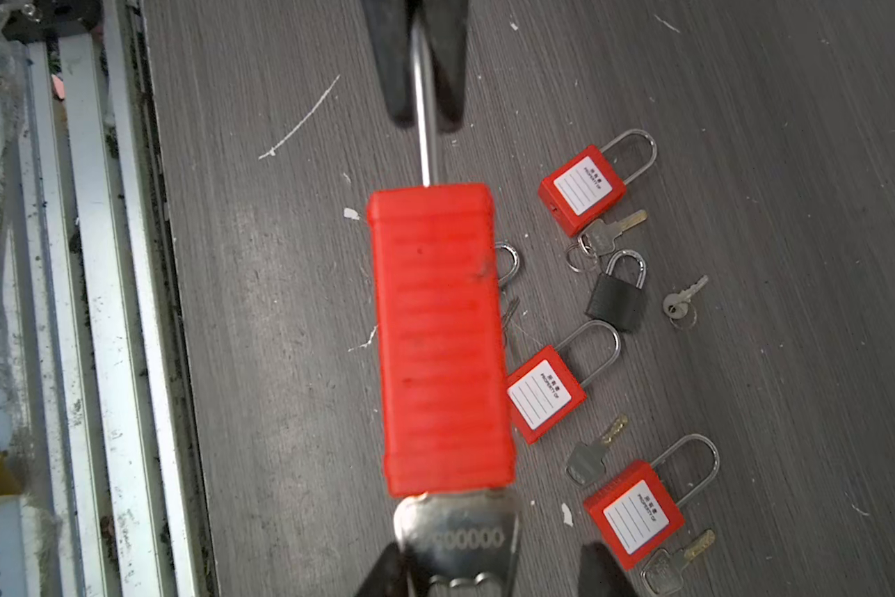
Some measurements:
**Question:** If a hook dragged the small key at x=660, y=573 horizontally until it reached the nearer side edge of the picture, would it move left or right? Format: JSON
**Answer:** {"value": "right"}

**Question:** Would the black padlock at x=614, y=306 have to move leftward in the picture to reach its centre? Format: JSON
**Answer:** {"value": "yes"}

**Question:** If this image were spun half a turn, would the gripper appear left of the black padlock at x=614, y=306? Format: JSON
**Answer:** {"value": "no"}

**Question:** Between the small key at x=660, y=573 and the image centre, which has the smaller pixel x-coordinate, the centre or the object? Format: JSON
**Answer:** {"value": "the centre"}

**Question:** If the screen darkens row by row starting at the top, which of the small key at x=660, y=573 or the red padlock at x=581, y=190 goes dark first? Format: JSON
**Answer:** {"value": "the red padlock"}

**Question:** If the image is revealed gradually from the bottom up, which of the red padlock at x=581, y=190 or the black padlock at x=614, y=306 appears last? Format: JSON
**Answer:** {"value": "the red padlock"}

